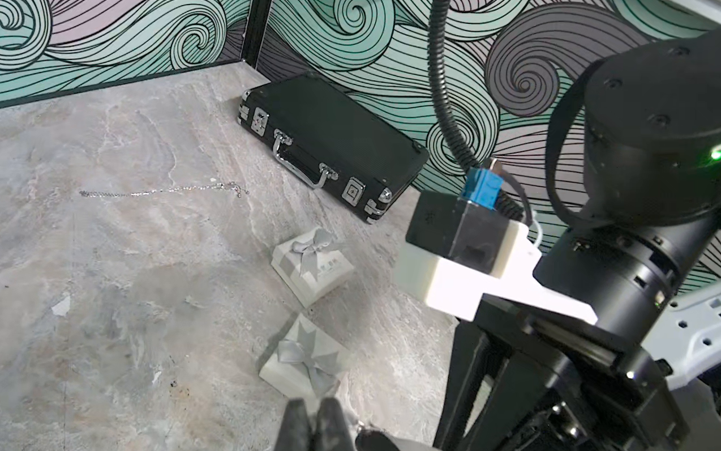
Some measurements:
Depth-wise, of the spot at 235,80 and the spot at 114,361, the nearer is the spot at 114,361.
Looking through the camera, the spot at 297,314 is about 17.6 inches away.
The spot at 114,361 lies at a distance from the spot at 163,15 of about 22.0 inches.
